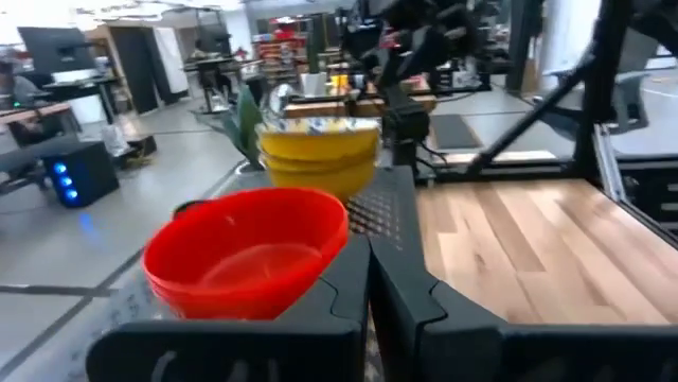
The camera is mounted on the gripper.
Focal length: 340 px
the spot at (385, 280) further than 0.063 metres from cam
Format: JSON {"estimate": true}
is the spot at (630, 140) closer than 1 metre to the camera
Format: JSON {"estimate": false}
Find the depth of the spot at (146, 45). (Unit: metres) Format: JSON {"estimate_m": 4.91}
The spot at (580, 229) is how far from the spot at (567, 299)? (Unit: metres) Format: JSON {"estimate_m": 0.18}
The spot at (580, 229) or the spot at (503, 118): which one is nearer the camera? Format: JSON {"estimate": "spot at (580, 229)"}
How far from the camera would you say the spot at (570, 30) is? (Unit: metres) Format: JSON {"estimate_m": 4.18}
If I'm looking through this camera, how far away is the spot at (567, 299)? (Unit: metres) Format: JSON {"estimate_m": 0.41}
